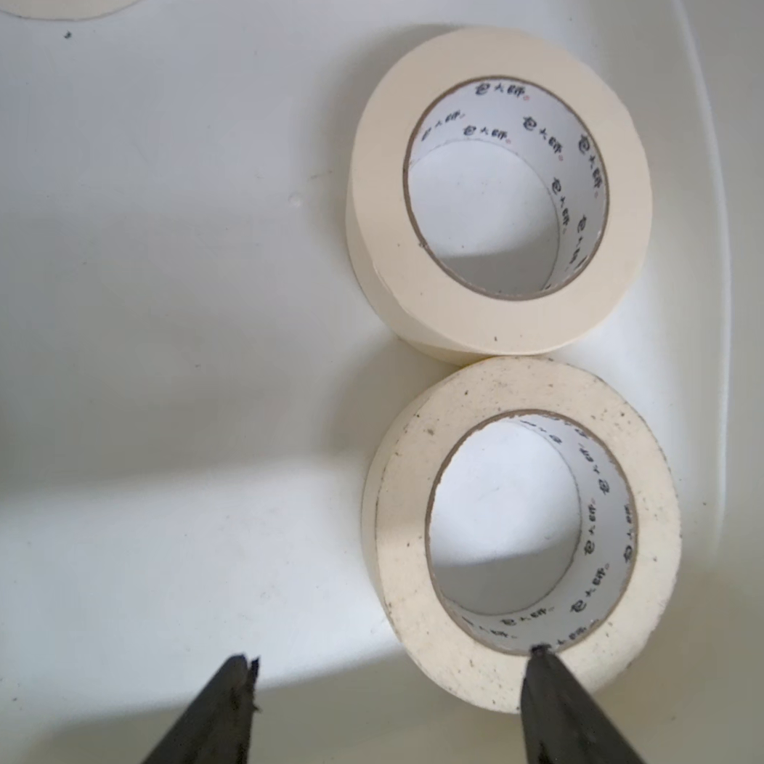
the art tape roll seen at column 595, row 617 lateral displacement from the fingertips (centimetres; count right as positive): 7.2
remaining stroke from fingertips to the art tape roll seen at column 595, row 617 (centimetres): 6.4
the smooth white plastic tub seen at column 62, row 378 distance along gripper axis (centimetres): 10.8
end effector lateral offset to the smooth white plastic tub seen at column 62, row 378 (centimetres; positive means right): -12.7
Cam-frame fingertip up/down to face the smooth white plastic tub seen at column 62, row 378: up
